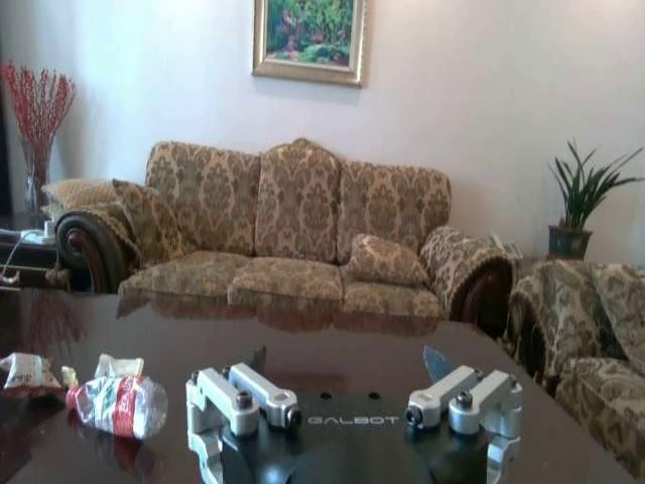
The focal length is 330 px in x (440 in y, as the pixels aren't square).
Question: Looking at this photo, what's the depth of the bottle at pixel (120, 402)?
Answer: 0.57 meters

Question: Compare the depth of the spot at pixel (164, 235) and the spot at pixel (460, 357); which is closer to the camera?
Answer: the spot at pixel (460, 357)

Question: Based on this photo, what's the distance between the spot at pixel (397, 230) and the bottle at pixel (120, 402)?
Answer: 1.75 meters

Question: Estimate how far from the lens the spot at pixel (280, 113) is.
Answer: 2.35 meters

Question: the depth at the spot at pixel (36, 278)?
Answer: 1.63 meters

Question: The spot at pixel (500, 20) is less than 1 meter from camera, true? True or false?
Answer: false

